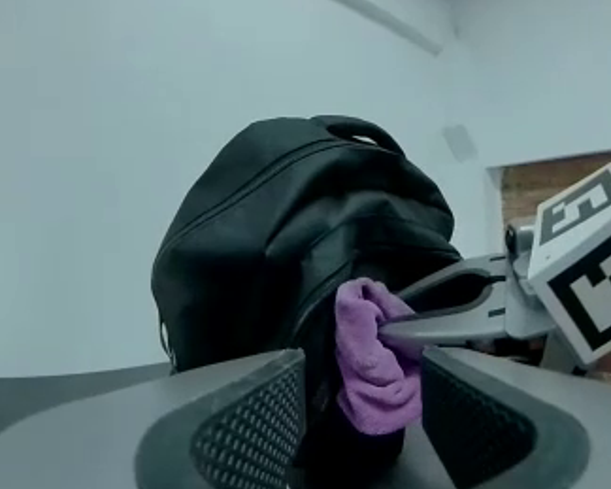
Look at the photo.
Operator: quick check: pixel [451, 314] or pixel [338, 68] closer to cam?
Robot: Closer: pixel [451, 314]
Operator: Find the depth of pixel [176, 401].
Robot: Estimated at 3.0 inches.
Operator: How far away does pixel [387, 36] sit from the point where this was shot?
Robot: 44.6 inches or so.
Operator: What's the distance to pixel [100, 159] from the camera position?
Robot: Somewhere near 26.9 inches.
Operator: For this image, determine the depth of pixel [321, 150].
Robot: Close to 8.9 inches.
